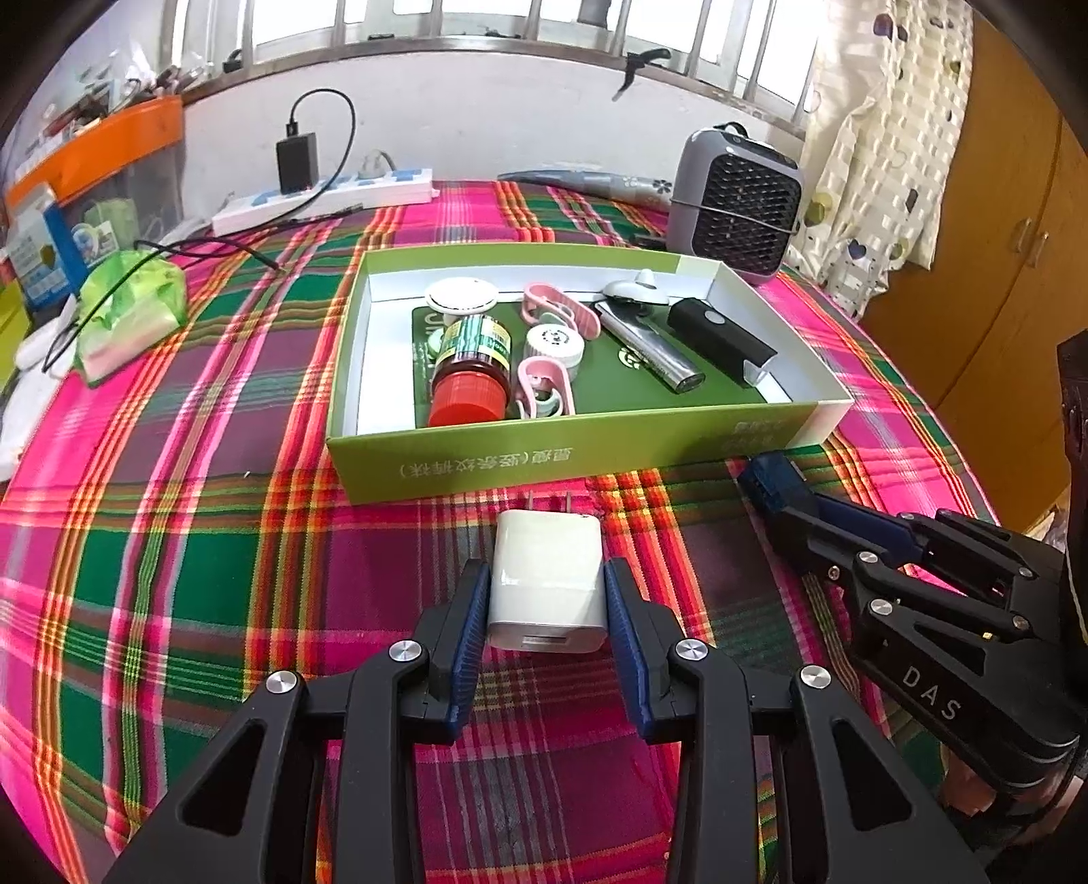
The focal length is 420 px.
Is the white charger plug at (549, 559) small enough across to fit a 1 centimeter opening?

no

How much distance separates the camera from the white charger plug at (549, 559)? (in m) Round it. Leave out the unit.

0.11

